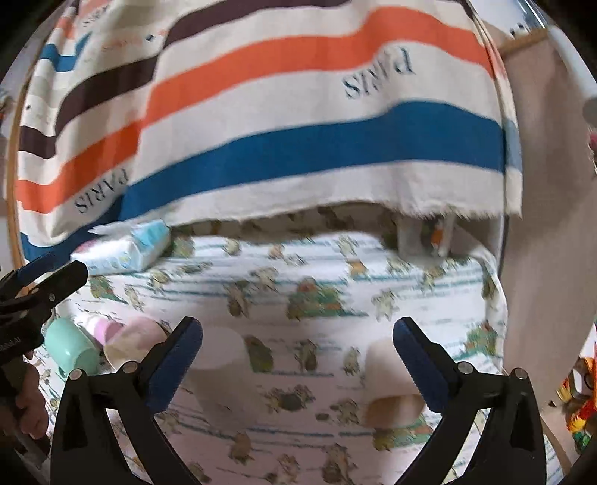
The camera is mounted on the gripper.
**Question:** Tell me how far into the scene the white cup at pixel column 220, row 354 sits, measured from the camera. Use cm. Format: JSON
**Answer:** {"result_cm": 20}

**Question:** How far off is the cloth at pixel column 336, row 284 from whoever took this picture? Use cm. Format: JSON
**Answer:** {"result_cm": 28}

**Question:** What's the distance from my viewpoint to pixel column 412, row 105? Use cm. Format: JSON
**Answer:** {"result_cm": 17}

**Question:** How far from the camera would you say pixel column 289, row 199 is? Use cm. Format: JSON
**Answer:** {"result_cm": 29}

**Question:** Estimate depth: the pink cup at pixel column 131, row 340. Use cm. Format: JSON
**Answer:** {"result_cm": 24}

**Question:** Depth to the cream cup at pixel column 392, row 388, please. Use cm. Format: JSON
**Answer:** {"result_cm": 19}

